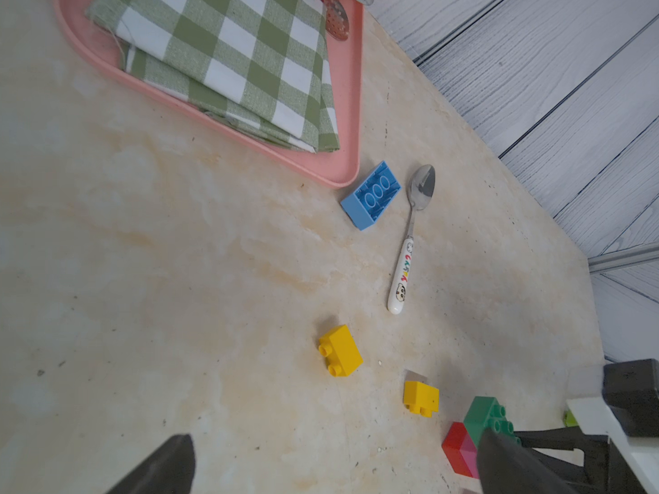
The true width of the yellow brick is 2.6 cm.
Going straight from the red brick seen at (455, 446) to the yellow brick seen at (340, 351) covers 15.8 cm.
